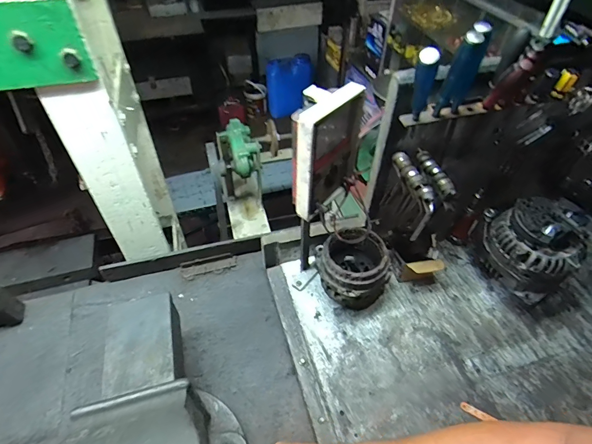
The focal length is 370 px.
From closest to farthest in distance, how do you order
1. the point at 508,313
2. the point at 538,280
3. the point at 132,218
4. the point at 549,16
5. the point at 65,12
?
1. the point at 65,12
2. the point at 549,16
3. the point at 538,280
4. the point at 508,313
5. the point at 132,218

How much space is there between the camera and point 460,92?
53.6cm

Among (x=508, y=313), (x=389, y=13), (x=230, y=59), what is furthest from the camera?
(x=230, y=59)

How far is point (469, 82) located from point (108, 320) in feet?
2.156

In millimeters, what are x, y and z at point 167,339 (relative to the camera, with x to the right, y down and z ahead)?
(-197, 180, 562)

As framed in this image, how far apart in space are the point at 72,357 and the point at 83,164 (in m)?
0.372

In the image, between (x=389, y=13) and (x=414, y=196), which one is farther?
(x=389, y=13)

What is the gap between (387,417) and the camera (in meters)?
0.599

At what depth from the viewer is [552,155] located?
728 mm

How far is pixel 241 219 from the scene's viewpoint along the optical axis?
103.6 centimetres

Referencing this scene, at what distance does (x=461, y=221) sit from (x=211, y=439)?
0.651m

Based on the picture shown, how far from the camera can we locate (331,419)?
0.601m

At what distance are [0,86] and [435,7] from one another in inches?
42.96

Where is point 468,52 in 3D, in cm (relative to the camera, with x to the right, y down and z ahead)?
(21.5, -21.1, 45.5)

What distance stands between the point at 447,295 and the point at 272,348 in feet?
1.231

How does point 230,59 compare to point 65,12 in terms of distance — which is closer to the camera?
point 65,12

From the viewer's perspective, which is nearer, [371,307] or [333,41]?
[371,307]

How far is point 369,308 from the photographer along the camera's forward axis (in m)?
0.737

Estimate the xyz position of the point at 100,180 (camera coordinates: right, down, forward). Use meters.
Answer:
(-0.401, -0.085, 0.750)

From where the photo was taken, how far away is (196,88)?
2.668m

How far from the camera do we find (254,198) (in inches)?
43.09

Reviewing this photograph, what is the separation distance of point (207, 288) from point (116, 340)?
259mm

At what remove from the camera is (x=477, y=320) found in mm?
718
